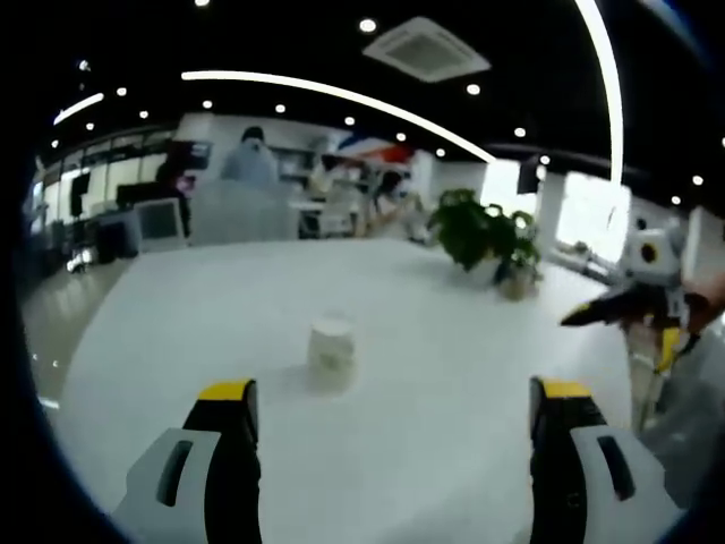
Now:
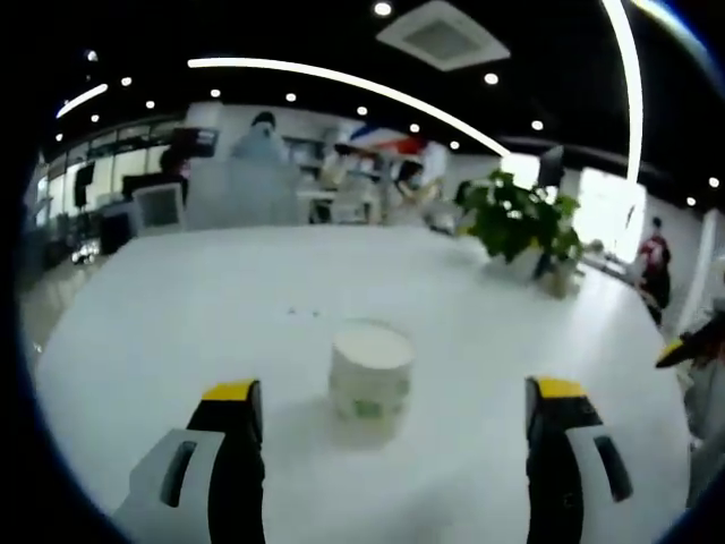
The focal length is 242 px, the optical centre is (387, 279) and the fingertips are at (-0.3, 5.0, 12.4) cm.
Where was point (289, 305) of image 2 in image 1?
[279, 313]
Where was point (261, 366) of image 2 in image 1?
[256, 366]
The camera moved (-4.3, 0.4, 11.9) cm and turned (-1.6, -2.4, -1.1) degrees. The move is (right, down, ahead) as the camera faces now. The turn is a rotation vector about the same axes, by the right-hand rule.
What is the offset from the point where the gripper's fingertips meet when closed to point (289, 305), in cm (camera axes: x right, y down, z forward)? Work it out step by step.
Match in image 1: (279, 313)
Lens distortion: small
Without the rotation = (279, 313) rotated by (1.6, 2.4, 1.1) degrees = (291, 304)
Parallax in x = 291 - 289 = 2 px, too small to triangulate
Depth by eye ~ 32.4 cm
Right of the camera ~ -14.0 cm
Down from the camera ~ 3.7 cm
From the fingertips = (right, down, depth) - fingertips = (-14.0, 3.7, 32.4) - (-0.3, 5.0, 12.4) = (-13.7, -1.3, 20.0) cm
If I closed now, would that point be between the fingertips? no
